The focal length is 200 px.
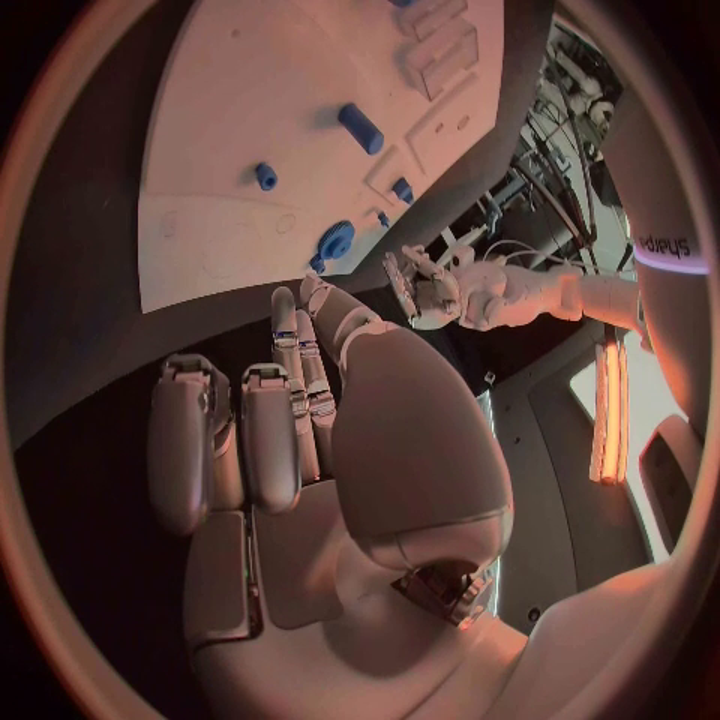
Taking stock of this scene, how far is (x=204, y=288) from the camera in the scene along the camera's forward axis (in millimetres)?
180

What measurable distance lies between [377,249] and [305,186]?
11.76 inches

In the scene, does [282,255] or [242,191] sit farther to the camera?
[282,255]

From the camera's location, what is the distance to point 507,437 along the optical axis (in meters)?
1.82

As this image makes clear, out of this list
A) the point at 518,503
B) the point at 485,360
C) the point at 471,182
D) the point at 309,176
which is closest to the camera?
the point at 309,176

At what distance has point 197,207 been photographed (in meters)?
0.11

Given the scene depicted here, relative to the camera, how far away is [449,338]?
8.802ft

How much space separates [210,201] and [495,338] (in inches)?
125.73

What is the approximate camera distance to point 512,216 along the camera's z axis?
111.2 cm

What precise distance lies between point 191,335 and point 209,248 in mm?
130

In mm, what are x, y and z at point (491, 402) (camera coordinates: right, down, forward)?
(1953, 491, 2475)

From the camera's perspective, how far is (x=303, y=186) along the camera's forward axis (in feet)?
0.53

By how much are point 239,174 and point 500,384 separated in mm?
3345

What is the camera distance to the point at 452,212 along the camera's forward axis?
0.52 meters

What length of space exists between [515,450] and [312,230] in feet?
7.75

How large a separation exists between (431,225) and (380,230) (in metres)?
0.27

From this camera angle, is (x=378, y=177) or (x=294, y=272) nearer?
(x=378, y=177)

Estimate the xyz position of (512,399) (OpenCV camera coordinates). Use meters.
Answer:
(2.085, 0.422, 2.172)

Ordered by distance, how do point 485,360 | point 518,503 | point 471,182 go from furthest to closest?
point 485,360
point 518,503
point 471,182

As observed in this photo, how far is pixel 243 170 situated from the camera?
0.346 ft

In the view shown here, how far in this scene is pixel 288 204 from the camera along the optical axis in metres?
0.17

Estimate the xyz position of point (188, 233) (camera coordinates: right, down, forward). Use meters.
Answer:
(-0.134, -0.082, 0.117)
